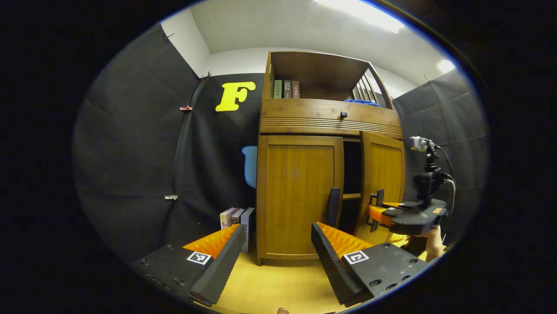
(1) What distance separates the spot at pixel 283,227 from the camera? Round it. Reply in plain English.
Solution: Its depth is about 43 cm.
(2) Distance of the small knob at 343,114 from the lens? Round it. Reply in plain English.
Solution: The depth is 42 cm.
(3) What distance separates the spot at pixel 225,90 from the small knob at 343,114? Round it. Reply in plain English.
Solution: About 94 cm apart.
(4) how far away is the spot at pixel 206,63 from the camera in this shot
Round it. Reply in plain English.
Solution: It's roughly 111 cm from the lens.
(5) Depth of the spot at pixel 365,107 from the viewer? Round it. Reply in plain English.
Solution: The camera is 43 cm from the spot at pixel 365,107.
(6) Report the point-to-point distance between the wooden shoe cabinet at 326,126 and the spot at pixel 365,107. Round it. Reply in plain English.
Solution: Close to 21 cm.
